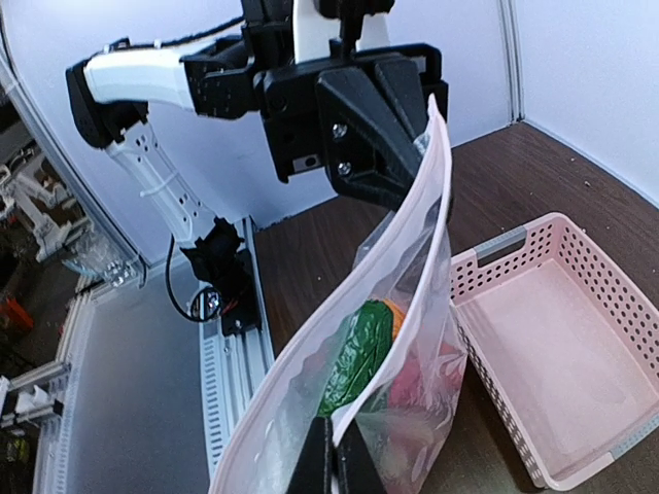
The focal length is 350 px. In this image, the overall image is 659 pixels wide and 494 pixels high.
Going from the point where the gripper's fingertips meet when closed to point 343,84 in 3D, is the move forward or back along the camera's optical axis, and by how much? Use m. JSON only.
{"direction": "forward", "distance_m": 0.045}

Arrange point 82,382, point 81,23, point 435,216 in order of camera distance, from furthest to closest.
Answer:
1. point 82,382
2. point 81,23
3. point 435,216

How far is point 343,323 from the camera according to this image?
4.06 inches

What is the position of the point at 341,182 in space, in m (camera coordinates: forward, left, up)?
(0.172, -0.003, 0.031)

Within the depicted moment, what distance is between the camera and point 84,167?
1.916 ft

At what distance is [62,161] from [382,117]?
0.718 meters

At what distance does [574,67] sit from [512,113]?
26.3 centimetres

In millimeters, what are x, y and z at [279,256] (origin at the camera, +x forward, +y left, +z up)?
(651, 103, -22)

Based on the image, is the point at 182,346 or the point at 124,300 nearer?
the point at 182,346

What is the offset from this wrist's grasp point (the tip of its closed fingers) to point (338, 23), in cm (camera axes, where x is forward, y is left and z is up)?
(5.6, 0.0, 16.4)

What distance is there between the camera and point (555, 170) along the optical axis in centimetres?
58.9

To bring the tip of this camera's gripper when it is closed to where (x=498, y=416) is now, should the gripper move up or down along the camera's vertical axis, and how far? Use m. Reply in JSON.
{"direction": "down", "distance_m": 0.140}

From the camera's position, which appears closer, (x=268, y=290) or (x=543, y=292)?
(x=543, y=292)

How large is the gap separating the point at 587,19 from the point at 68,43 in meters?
0.954

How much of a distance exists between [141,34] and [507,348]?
76.0 cm

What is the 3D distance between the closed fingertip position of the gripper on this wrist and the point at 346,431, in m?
0.015

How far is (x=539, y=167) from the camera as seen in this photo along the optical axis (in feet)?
2.002

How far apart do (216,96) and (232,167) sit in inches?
18.29

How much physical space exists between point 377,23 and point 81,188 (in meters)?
0.705

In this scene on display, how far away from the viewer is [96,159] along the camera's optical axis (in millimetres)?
584

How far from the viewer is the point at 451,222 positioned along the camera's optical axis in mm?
577

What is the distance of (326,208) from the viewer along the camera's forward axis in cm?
71.7

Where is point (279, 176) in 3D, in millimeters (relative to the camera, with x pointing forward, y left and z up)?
(192, 31, 38)

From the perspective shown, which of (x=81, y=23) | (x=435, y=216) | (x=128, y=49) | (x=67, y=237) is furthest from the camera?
(x=67, y=237)

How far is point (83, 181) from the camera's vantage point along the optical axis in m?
0.599

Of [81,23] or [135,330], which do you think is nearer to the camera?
[81,23]

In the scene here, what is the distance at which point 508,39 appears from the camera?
2.148ft
